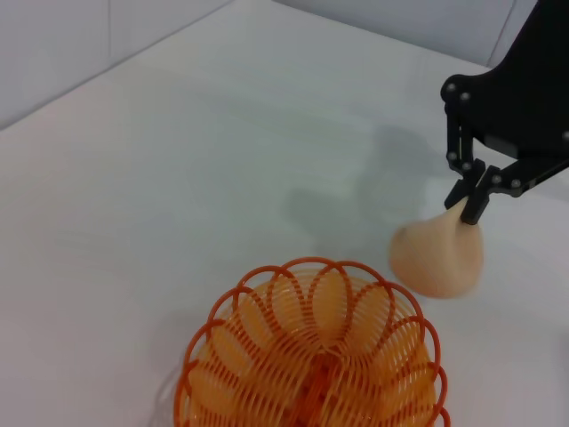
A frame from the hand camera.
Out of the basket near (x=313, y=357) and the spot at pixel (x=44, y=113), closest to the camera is the basket near (x=313, y=357).
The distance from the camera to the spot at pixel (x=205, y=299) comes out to 37 cm.
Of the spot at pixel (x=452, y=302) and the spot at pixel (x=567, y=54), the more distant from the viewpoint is the spot at pixel (x=452, y=302).
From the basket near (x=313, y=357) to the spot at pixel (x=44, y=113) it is 35 cm.
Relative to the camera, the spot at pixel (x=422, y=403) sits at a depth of 30 cm.
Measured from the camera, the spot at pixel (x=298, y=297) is 35 cm away.
